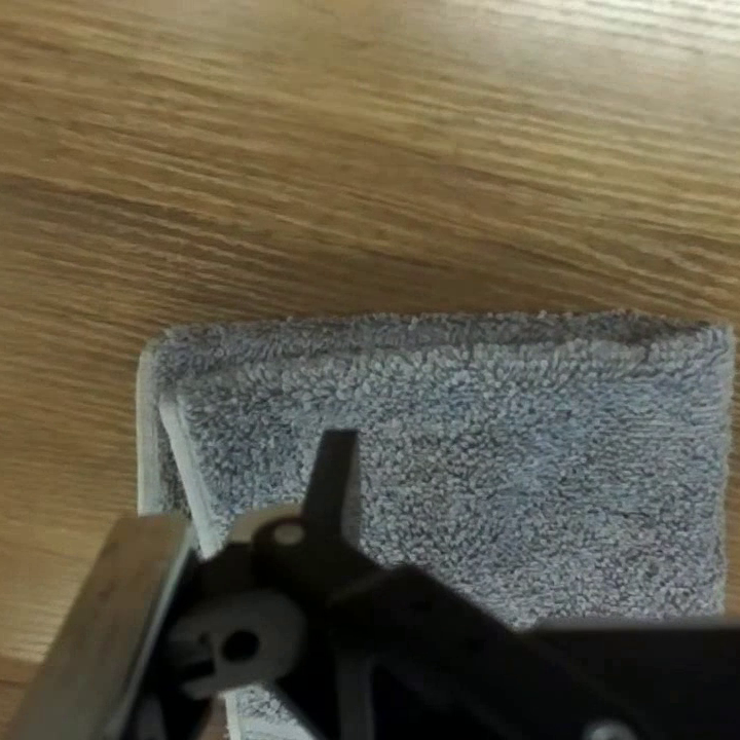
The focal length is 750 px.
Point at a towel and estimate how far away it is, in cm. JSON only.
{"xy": [543, 422], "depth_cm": 23.7}
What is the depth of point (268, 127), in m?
0.235
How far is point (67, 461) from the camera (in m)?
0.262
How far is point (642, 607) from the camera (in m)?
0.251
